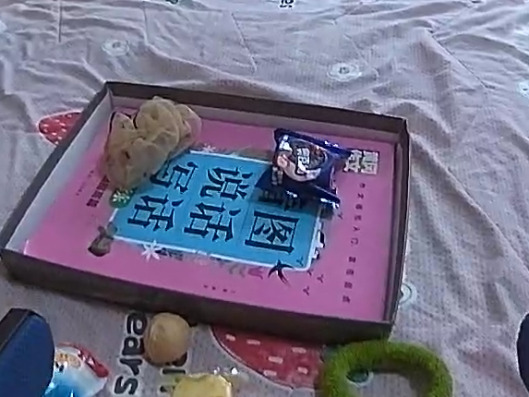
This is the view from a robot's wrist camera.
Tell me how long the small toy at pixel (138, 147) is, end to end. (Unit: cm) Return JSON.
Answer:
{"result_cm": 9.3}
